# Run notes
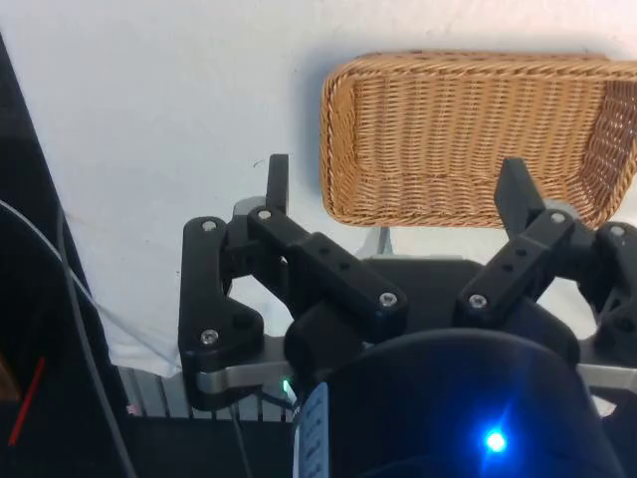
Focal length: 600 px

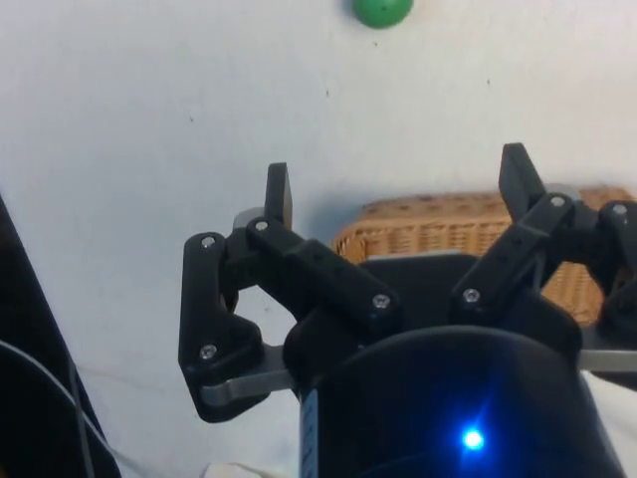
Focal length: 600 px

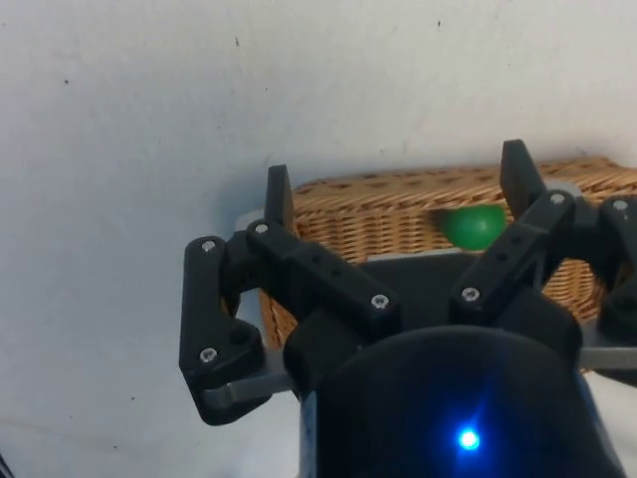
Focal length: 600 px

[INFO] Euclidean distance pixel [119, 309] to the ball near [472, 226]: 0.303 m
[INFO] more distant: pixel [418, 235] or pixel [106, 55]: pixel [418, 235]
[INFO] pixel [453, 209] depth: 0.417 m
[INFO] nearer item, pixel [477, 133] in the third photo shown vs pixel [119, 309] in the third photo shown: pixel [477, 133] in the third photo shown
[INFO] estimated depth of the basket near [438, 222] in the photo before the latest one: 0.480 m
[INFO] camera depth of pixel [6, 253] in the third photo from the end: 0.912 m
